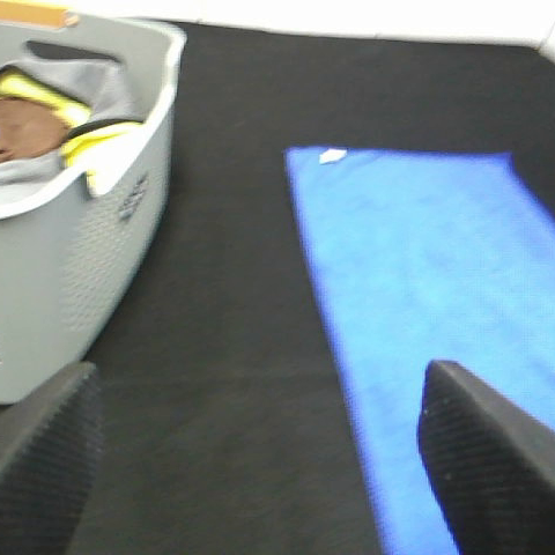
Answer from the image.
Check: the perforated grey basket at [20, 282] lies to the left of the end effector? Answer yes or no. yes
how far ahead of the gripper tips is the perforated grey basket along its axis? 20.9 cm
